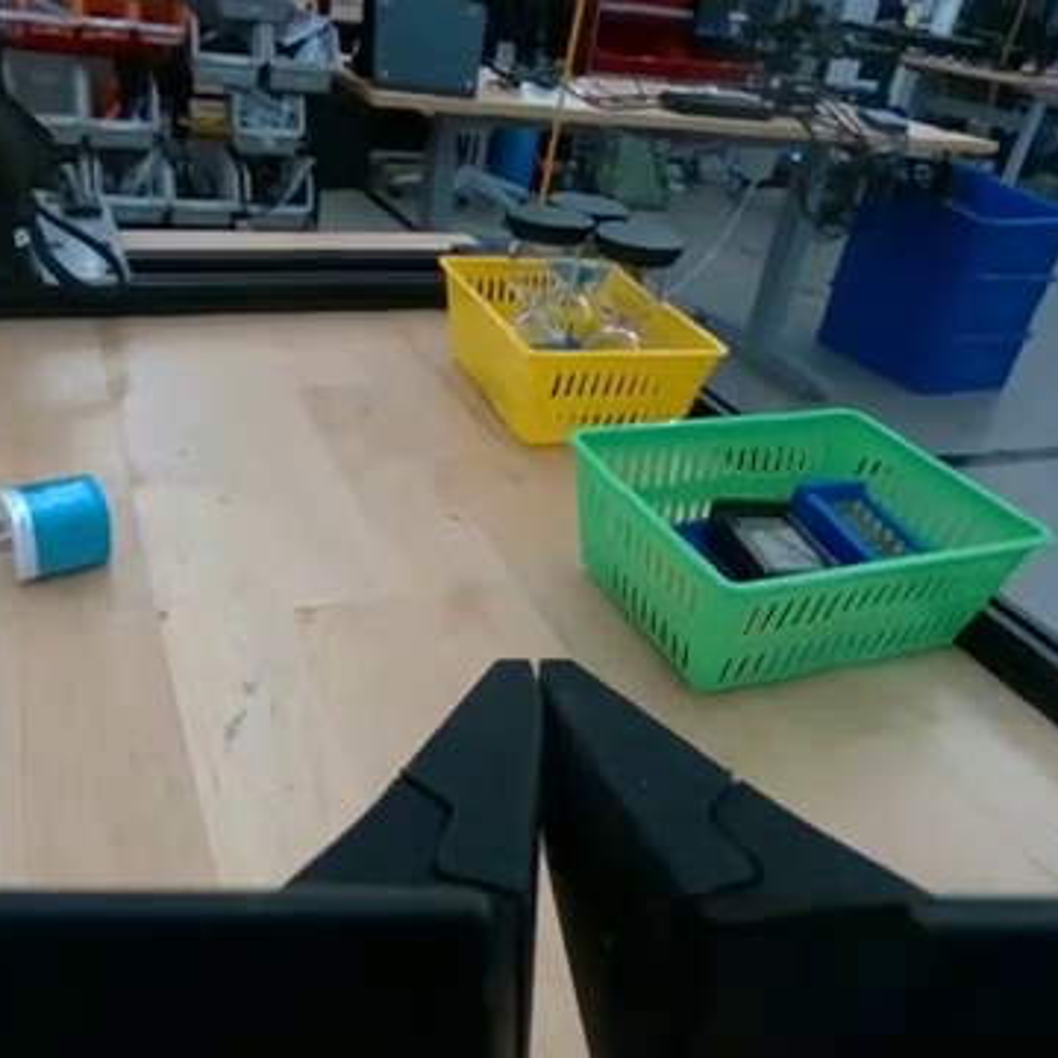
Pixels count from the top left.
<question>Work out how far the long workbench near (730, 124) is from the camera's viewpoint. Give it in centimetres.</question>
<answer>about 223.5 centimetres</answer>
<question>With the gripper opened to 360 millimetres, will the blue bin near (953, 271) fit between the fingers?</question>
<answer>nope</answer>
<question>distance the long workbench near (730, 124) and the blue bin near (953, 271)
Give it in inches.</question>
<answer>about 34.7 inches</answer>
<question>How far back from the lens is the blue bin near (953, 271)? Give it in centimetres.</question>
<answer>about 264.4 centimetres</answer>
